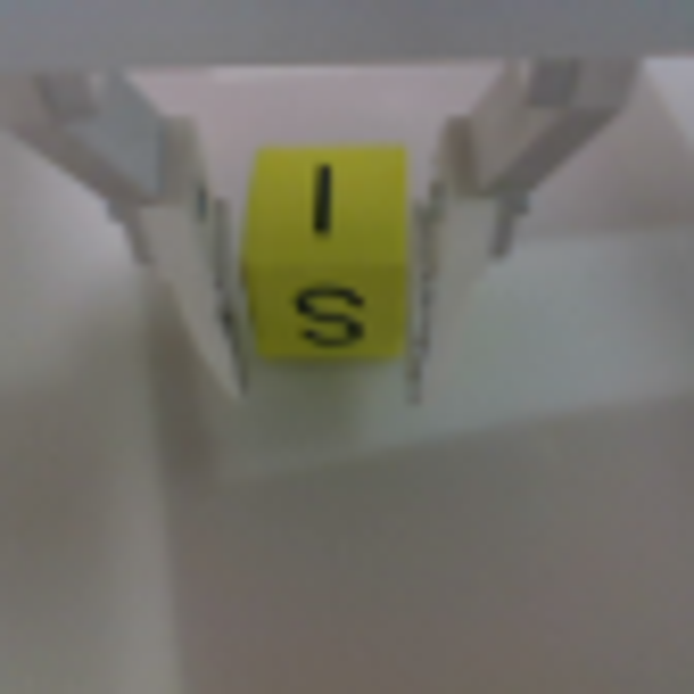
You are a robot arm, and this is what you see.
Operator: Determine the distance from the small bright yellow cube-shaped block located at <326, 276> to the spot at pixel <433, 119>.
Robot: 9.2 cm
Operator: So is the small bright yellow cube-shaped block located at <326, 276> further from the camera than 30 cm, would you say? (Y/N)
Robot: N
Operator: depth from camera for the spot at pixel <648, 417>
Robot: 19.2 cm
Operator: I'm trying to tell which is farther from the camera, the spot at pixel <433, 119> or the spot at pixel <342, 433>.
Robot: the spot at pixel <433, 119>
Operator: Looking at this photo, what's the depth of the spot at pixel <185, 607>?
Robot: 16.3 cm
